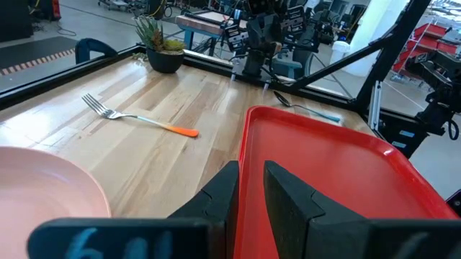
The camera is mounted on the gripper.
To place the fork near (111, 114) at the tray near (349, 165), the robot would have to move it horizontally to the right in the image.
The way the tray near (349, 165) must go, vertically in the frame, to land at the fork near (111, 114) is up.
